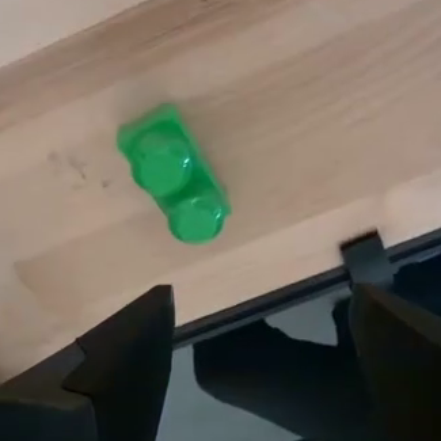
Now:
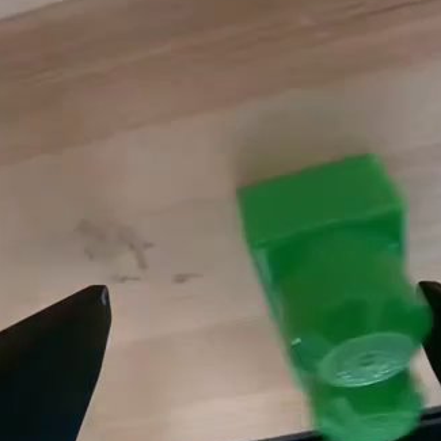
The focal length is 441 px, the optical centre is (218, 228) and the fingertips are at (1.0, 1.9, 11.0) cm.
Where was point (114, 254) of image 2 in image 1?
[68, 172]
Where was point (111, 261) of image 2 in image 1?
[67, 177]
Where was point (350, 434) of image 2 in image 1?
[187, 227]
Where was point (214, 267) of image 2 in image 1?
[119, 174]
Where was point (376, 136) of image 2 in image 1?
[166, 93]
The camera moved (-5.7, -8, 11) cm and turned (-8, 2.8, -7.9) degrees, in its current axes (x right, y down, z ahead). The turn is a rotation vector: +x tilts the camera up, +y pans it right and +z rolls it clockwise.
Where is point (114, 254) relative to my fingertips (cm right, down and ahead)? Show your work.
Same point in image 1: (68, 172)
Lens distortion: small
Corrected for the turn = (68, 172) rotated by (8, -2.8, 7.9) degrees = (52, 83)
Disparity in y = 83 − 254 = -171 px
Pixels from centre = 83 − 228 = -145 px
Depth = (focal length × move down − pixels from centre × move ahead) / disparity = (441 × (-8) − (-145) × 11) / (-171) = (-3528 − (-1595)) / (-171) = -1933 / (-171) = 11.3 cm
Right of the camera = (x − centre x) × depth / focal length = (114 − 218) × 11.3 / 441 = -2.7 cm
Down from the camera = (y − centre y) × depth / focal length = (254 − 228) × 11.3 / 441 = 0.7 cm
Offset = (right, down, depth) − fingertips = (-2.7, 0.7, 11.3) − (1.0, 1.9, 11.0) = (-3.7, -1.2, 0.3) cm
Between the fingers? maybe
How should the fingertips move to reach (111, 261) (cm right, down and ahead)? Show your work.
Same point in image 1: (67, 177)
Lens distortion: small
Corrected for the turn = (67, 177) rotated by (8, -2.8, 7.9) degrees = (51, 89)
Disparity in y = 89 − 261 = -172 px
Pixels from centre = 89 − 228 = -139 px
Depth = (focal length × move down − pixels from centre × move ahead) / disparity = (441 × (-8) − (-139) × 11) / (-172) = (-3528 − (-1529)) / (-172) = -1999 / (-172) = 11.6 cm
Right of the camera = (x − centre x) × depth / focal length = (111 − 218) × 11.6 / 441 = -2.8 cm
Down from the camera = (y − centre y) × depth / focal length = (261 − 228) × 11.6 / 441 = 0.9 cm
Offset = (right, down, depth) − fingertips = (-2.8, 0.9, 11.6) − (1.0, 1.9, 11.0) = (-3.8, -1.0, 0.6) cm
Between the fingers? maybe
